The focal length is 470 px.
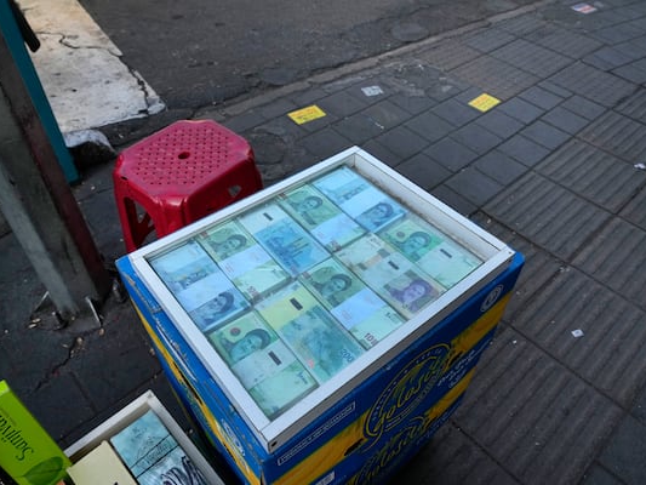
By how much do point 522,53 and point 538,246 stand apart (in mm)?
3261

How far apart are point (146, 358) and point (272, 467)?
1.81 metres

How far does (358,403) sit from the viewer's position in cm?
121

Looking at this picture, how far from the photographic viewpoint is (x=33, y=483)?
133 cm

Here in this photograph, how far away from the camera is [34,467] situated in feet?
4.31

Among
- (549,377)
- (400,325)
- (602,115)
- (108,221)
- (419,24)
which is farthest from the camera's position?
(419,24)

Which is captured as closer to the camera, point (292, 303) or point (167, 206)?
point (292, 303)

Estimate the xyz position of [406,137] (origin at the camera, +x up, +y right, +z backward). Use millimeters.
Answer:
(940, 752, -4221)

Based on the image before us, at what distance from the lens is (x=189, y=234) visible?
4.95ft

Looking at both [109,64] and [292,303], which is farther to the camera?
[109,64]

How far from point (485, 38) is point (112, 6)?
470 cm

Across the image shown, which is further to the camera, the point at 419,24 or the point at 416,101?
the point at 419,24

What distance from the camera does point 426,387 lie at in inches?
61.6

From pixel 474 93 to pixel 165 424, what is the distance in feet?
14.4

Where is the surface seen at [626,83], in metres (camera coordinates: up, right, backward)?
(1.74, 3.31, -5.08)

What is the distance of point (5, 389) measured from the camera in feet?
3.92

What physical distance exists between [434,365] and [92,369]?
197 centimetres

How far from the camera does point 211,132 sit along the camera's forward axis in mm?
2450

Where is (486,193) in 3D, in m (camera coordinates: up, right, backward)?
(0.39, 1.31, -3.75)

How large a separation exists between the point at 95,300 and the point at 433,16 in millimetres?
5584

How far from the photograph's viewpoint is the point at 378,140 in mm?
4167

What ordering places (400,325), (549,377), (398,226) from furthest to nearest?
(549,377) → (398,226) → (400,325)

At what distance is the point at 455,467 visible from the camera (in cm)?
231
